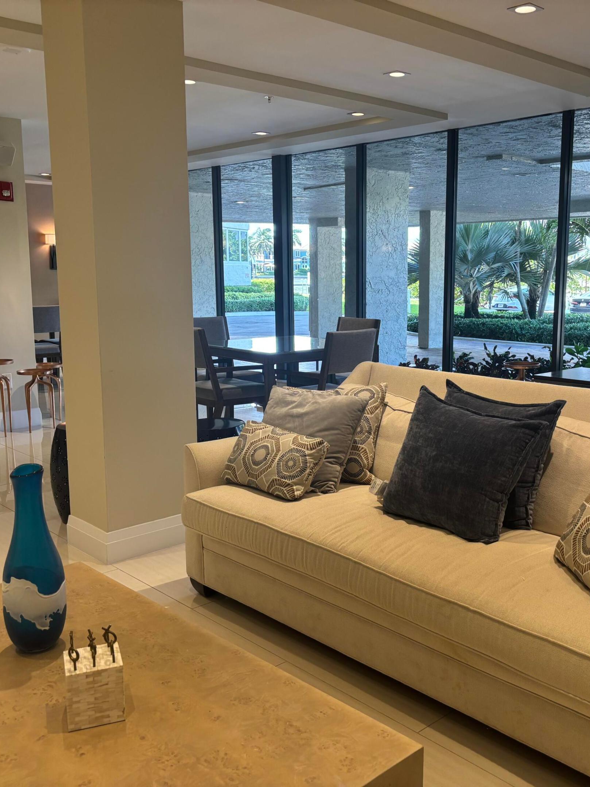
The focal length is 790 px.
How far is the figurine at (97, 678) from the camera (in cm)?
165.0
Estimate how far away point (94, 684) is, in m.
1.59
